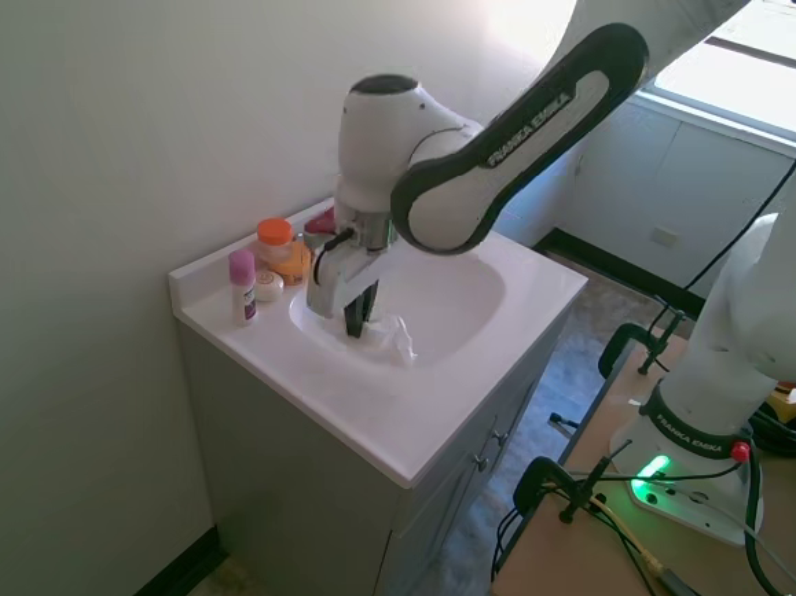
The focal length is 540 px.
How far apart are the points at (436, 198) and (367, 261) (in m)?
0.198
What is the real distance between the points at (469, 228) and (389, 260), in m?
0.232
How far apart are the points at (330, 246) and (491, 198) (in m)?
0.198
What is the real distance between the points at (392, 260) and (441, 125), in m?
0.216
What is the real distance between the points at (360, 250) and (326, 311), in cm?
8.3
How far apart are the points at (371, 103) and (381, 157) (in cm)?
5.3
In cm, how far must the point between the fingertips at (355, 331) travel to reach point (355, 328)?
2.7
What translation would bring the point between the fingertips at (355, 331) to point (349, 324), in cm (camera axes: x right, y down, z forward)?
-0.6, -1.0, -2.6
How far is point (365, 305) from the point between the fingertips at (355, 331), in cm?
5.1
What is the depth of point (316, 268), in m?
0.603
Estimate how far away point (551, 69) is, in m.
0.449
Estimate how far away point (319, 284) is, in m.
0.624
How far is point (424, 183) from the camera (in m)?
0.497
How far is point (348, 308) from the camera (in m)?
0.732
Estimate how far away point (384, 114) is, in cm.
53.9
